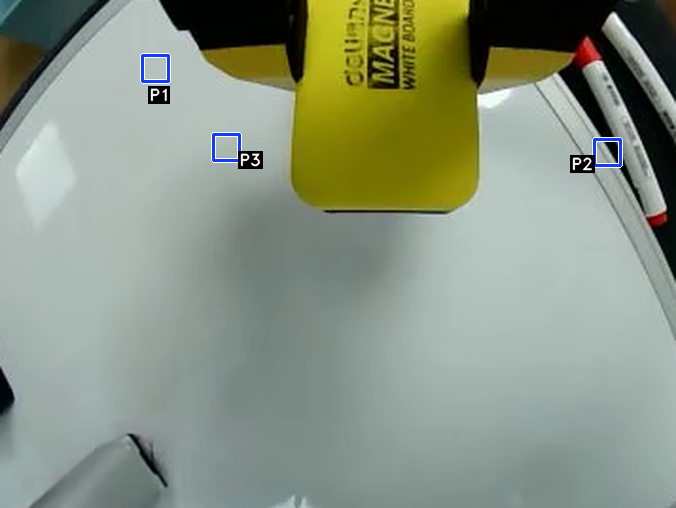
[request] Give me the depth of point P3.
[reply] 20.8 cm
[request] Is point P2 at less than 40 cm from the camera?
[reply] Yes
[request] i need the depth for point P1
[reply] 20.9 cm
